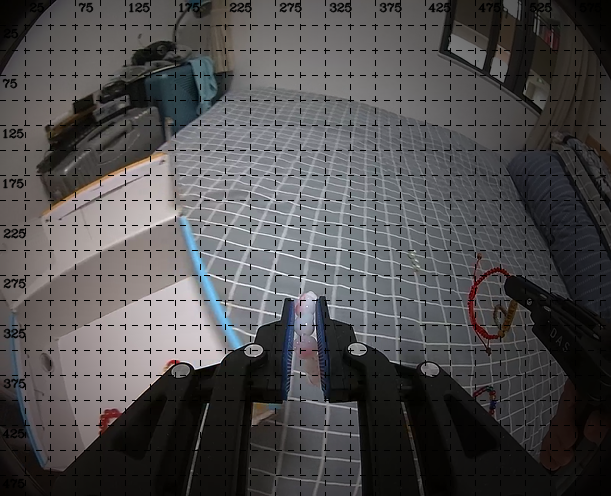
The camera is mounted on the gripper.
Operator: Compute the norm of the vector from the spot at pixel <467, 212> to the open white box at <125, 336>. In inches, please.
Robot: Around 33 inches, point to point.
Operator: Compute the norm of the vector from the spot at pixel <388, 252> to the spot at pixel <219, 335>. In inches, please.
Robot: roughly 13 inches
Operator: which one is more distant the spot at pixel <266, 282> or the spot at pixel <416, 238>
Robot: The spot at pixel <416, 238>.
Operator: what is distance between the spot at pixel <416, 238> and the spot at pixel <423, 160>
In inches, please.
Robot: They're about 18 inches apart.
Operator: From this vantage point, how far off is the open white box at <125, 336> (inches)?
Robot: 10 inches or so.
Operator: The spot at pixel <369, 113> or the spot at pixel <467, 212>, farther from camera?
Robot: The more distant is the spot at pixel <369, 113>.
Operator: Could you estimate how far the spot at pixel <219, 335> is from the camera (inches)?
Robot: Maybe 11 inches.
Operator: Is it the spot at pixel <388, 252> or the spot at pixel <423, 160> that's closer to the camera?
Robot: The spot at pixel <388, 252> is nearer.
